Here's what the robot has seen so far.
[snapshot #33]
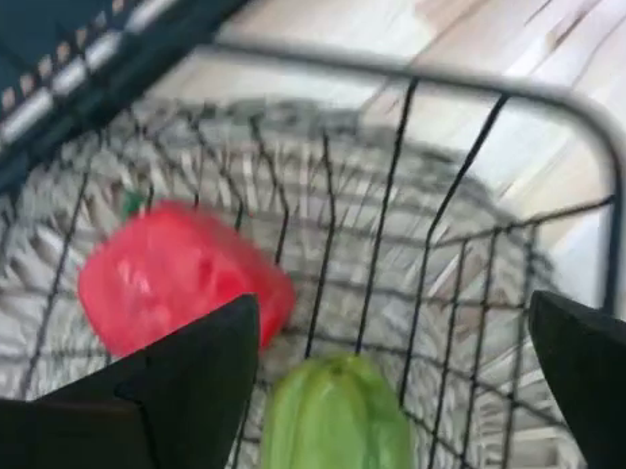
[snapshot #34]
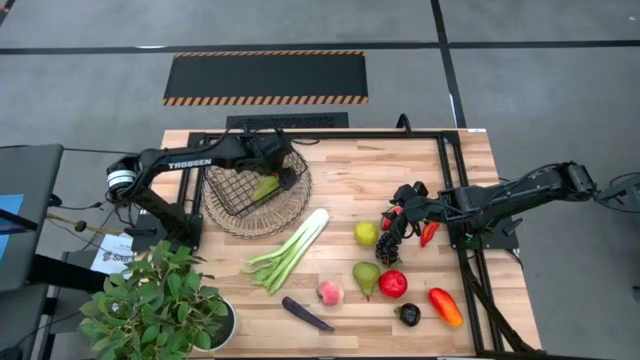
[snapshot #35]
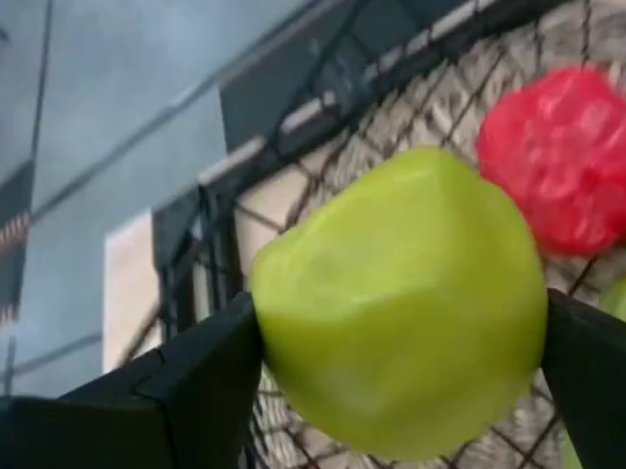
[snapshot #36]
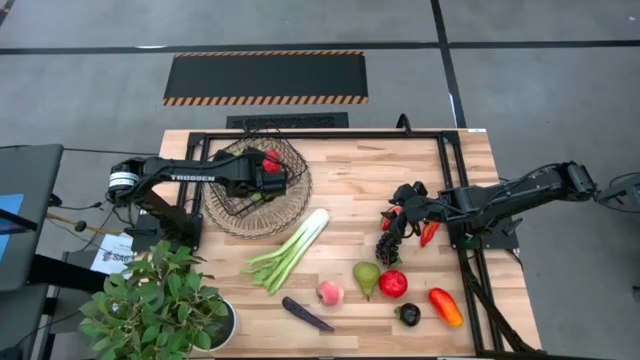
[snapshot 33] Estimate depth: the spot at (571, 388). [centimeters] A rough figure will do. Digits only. 8
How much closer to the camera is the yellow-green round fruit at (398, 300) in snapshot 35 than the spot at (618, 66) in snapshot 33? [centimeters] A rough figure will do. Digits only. 15
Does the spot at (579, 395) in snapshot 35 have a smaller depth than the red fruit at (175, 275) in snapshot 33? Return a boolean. True
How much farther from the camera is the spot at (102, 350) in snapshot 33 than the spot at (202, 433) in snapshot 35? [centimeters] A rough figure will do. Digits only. 17
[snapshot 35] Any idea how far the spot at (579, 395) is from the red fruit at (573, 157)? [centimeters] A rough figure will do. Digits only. 12
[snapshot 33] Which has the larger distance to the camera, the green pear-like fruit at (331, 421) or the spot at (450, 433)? spot at (450, 433)
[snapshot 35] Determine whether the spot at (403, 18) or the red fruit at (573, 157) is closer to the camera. red fruit at (573, 157)
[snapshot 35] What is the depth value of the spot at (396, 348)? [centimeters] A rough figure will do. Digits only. 9
